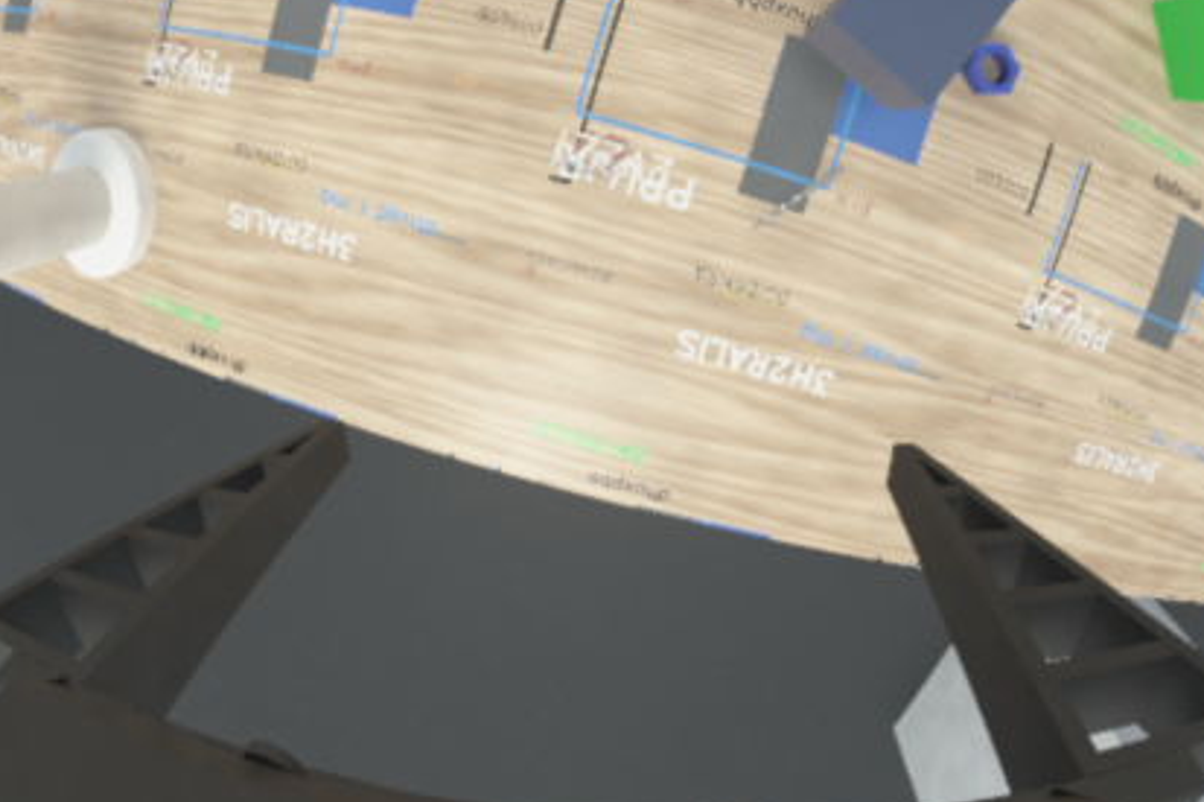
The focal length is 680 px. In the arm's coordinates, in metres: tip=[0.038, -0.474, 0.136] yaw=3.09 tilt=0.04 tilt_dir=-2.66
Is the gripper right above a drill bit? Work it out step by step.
Drill bit: pixel (803, 193)
Spot straight below the gripper: (644, 239)
Offset right in the picture ≈ 0.076 m
Offset up in the picture ≈ 0.025 m
Picture right, in the arm's axes = (cos(yaw), sin(yaw)) = (cos(3.09), sin(3.09)) = (-0.999, 0.052)
Picture up, in the arm's axes = (-sin(yaw), cos(yaw)) = (-0.052, -0.999)
Move = offset right * picture right + offset up * picture up = 0.076 * (-0.999, 0.052) + 0.025 * (-0.052, -0.999) = (-0.077, -0.021) m
Goal = tip + move = (0.038, -0.474) + (-0.077, -0.021) = (-0.039, -0.495) m
Distance to move = sqrt((-0.077)^2 + (-0.021)^2) = 0.080 m
Lined up (within 0.02 m)? 0.080 >= 0.02, so no
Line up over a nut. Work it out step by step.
Nut: pixel (1004, 71)
Spot straight below the gripper: (644, 239)
Offset right in the picture ≈ 0.177 m
Offset up in the picture ≈ 0.095 m
Picture right, in the arm's axes = (cos(yaw), sin(yaw)) = (cos(3.09), sin(3.09)) = (-0.999, 0.052)
Picture up, in the arm's axes = (-sin(yaw), cos(yaw)) = (-0.052, -0.999)
Move = offset right * picture right + offset up * picture up = 0.177 * (-0.999, 0.052) + 0.095 * (-0.052, -0.999) = (-0.182, -0.086) m
Goal = tip + move = (0.038, -0.474) + (-0.182, -0.086) = (-0.144, -0.560) m
Distance to move = sqrt((-0.182)^2 + (-0.086)^2) = 0.201 m
Already lined up (within 0.02 m)? 0.201 >= 0.02, so no
